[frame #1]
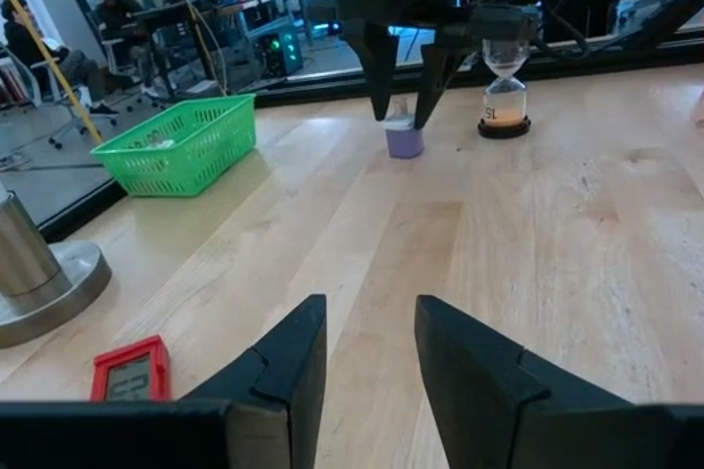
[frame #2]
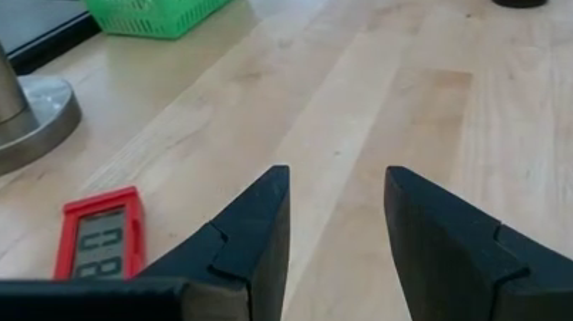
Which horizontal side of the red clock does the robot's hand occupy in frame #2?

right

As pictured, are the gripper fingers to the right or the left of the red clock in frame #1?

right

